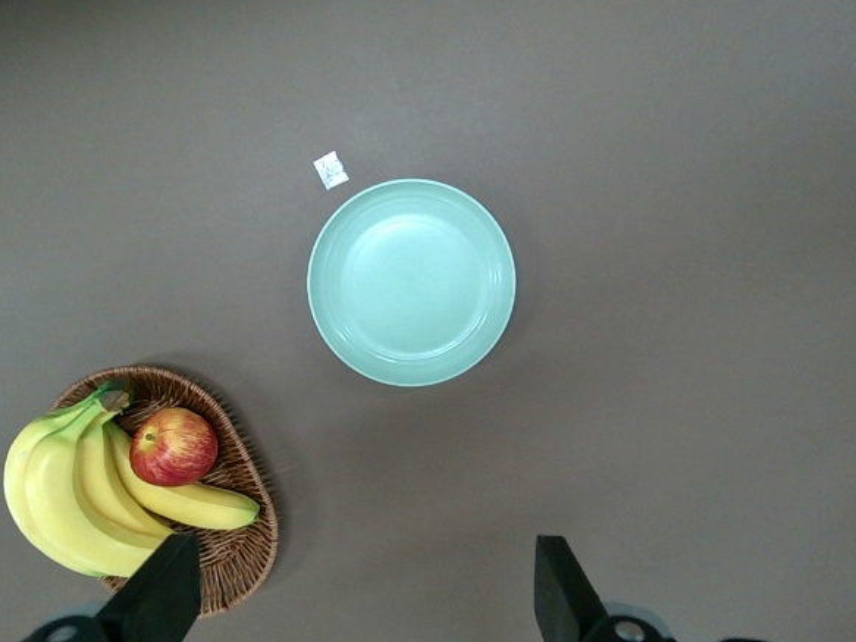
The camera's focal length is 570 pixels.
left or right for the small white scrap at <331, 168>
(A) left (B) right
A
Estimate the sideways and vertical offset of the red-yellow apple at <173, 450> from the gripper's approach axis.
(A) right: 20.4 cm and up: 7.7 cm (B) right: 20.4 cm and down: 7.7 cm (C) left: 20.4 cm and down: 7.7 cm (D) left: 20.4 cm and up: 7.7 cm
C
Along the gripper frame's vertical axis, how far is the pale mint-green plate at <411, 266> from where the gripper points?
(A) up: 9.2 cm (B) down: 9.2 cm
A
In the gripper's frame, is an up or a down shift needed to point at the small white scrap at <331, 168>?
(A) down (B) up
B
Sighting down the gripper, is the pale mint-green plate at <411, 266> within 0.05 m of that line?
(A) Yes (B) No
B
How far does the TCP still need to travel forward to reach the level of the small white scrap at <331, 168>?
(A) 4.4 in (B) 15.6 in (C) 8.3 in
B
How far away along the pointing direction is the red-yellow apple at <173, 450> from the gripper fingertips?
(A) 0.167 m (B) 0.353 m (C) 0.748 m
B
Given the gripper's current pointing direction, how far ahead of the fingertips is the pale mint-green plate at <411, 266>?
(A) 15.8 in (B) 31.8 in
A
